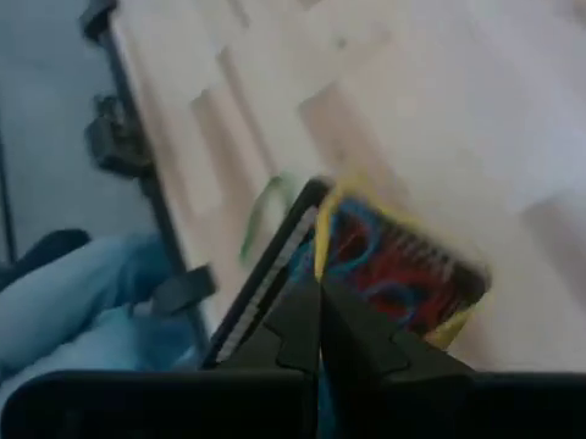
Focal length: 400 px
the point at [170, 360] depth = 72.7 cm
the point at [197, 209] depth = 34.1 cm
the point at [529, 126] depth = 24.5 cm
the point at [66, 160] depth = 175.0 cm
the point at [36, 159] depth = 185.3 cm
